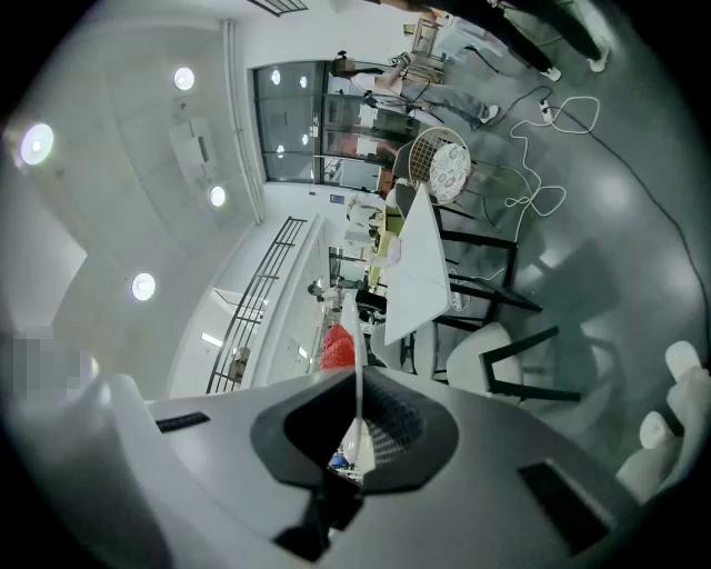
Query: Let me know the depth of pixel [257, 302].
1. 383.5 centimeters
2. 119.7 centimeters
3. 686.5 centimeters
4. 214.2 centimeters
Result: 1. 383.5 centimeters
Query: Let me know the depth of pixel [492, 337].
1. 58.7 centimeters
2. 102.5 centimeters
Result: 1. 58.7 centimeters
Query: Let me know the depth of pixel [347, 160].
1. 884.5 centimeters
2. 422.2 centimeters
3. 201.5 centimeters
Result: 2. 422.2 centimeters
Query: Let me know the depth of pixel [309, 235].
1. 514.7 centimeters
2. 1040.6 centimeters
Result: 1. 514.7 centimeters
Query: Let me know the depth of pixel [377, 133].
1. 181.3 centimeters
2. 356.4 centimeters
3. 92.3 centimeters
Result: 2. 356.4 centimeters
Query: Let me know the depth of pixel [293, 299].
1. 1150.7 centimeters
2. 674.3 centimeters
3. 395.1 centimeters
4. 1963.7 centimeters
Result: 3. 395.1 centimeters
